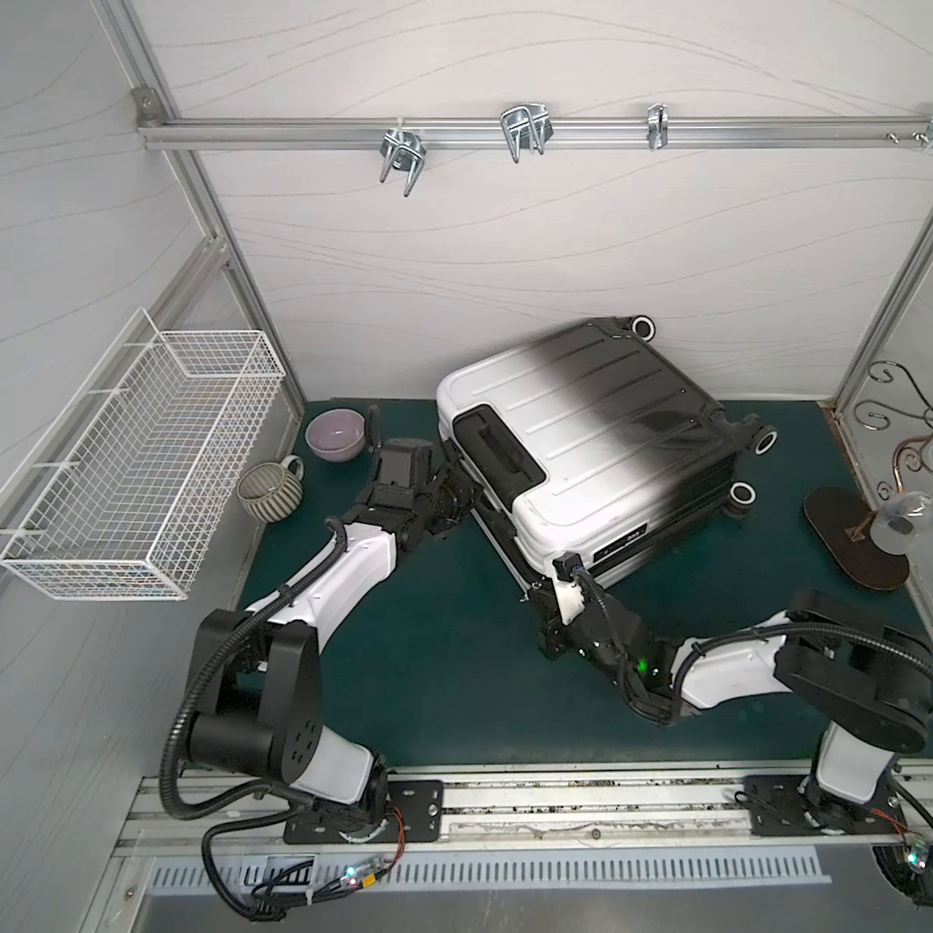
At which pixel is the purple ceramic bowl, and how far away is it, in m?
(333, 435), 1.133 m
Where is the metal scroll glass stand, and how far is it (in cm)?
(837, 529), 102.1 cm
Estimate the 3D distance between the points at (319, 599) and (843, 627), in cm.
46.6
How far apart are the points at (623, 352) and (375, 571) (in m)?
0.599
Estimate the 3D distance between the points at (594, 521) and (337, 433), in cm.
62.6
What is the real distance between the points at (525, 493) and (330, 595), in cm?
33.3
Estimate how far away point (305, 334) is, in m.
1.129
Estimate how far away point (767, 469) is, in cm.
93.9
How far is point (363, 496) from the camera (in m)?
0.706
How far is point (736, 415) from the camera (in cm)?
92.7
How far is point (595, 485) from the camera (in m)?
0.814
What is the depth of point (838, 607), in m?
0.513
